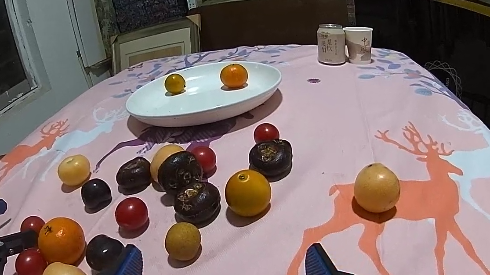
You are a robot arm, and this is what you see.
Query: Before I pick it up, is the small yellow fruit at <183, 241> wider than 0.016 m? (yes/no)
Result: yes
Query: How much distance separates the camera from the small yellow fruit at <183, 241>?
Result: 0.188 m, roughly.
